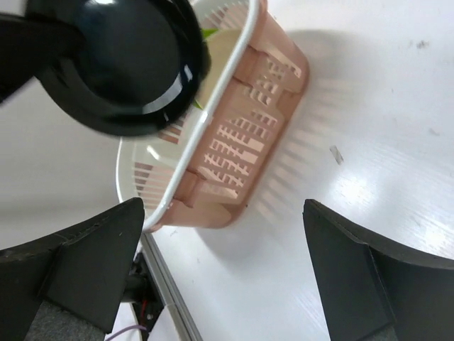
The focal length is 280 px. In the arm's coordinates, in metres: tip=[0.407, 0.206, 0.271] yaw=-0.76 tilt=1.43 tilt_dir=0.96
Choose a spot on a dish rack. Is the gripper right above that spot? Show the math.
Dish rack: at (194, 173)
Going straight down, the gripper lands at: (395, 262)
Gap right in the picture ≈ -0.171 m
Gap up in the picture ≈ 0.118 m
Picture right, in the arm's axes = (cos(yaw), sin(yaw)) = (cos(-0.76), sin(-0.76)) = (0.725, -0.689)
Picture up, in the arm's axes = (-sin(yaw), cos(yaw)) = (0.689, 0.725)
Move = gap right · picture right + gap up · picture up = -0.171 · (0.725, -0.689) + 0.118 · (0.689, 0.725) = (-0.043, 0.203) m
New position = tip + move = (0.407, 0.206) + (-0.043, 0.203) = (0.364, 0.409) m
Length of the move = √((-0.043)² + 0.203²) = 0.208 m
Lined up (within 0.02 m)? 0.208 ≥ 0.02, so no
